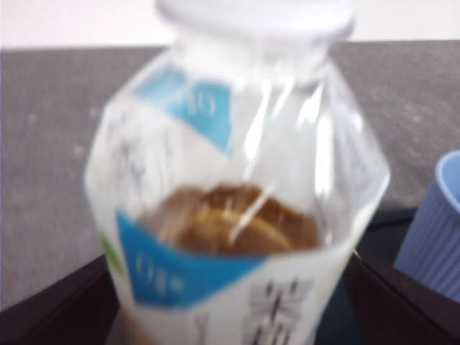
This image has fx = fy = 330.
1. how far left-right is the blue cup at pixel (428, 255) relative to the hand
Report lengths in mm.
right 101 mm
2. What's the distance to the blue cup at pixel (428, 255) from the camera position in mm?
approximately 173 mm
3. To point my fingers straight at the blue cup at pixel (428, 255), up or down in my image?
down
